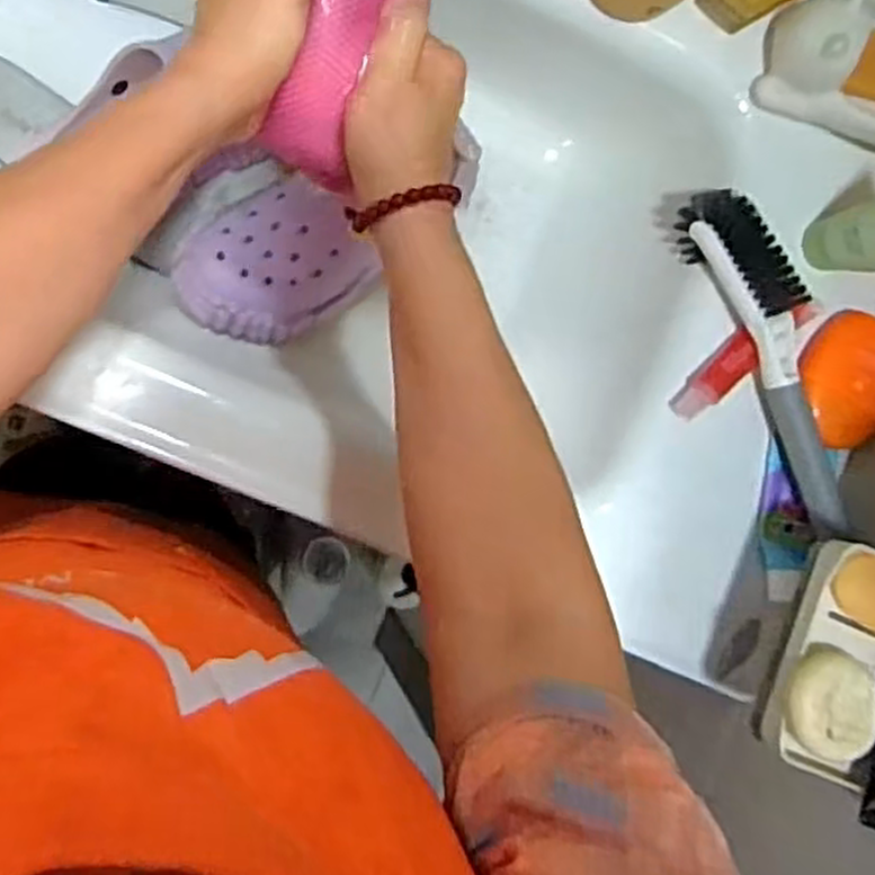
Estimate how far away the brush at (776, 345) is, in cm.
57.8
